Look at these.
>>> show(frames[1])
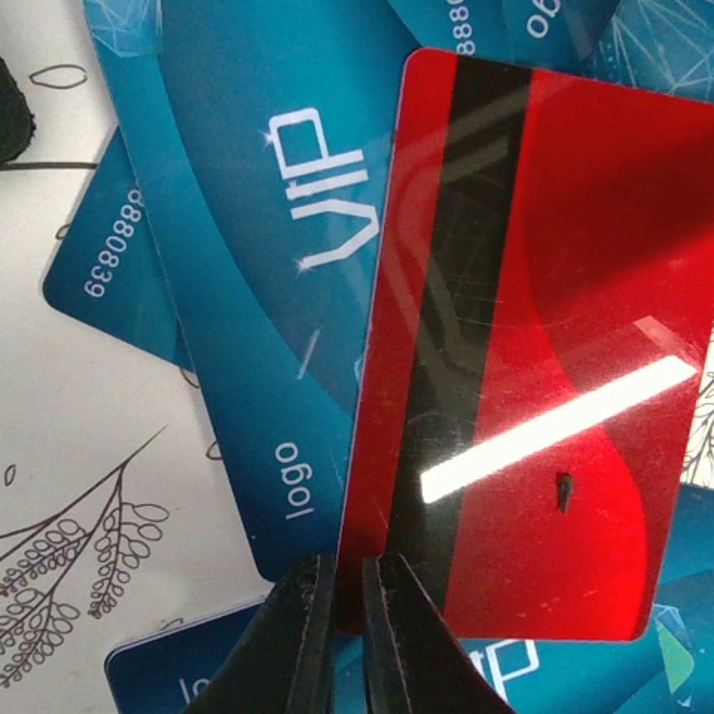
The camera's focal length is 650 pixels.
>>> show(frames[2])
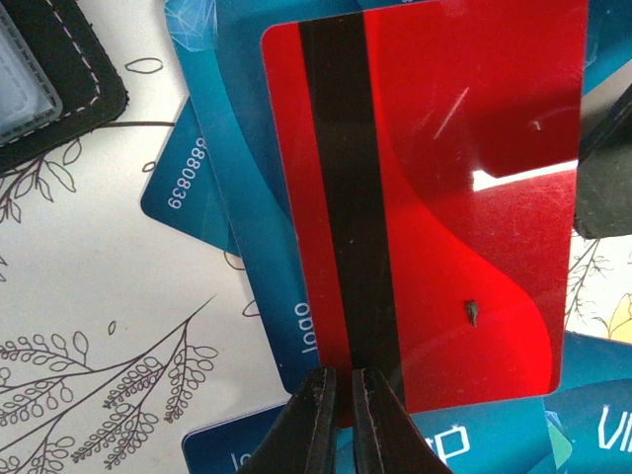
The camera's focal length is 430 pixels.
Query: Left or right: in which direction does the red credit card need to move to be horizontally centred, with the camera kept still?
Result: left
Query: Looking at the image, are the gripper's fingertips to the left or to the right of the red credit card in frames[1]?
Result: left
